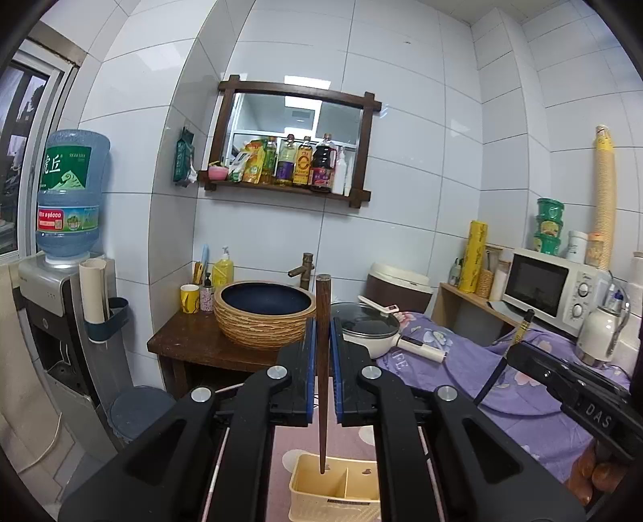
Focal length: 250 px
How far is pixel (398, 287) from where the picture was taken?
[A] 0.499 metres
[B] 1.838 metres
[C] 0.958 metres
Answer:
C
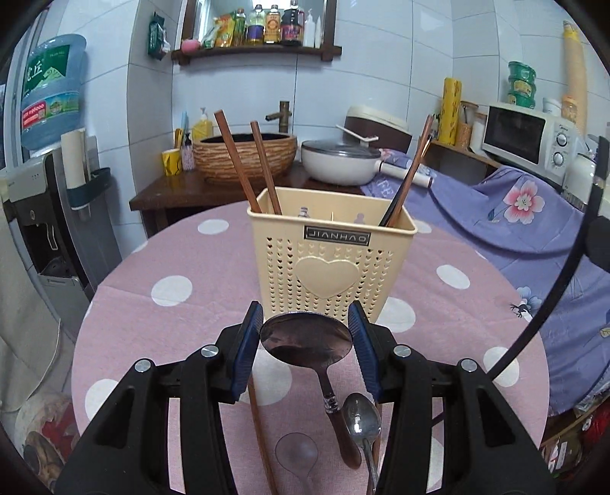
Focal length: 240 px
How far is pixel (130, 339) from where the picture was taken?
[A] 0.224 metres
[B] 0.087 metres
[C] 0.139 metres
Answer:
A
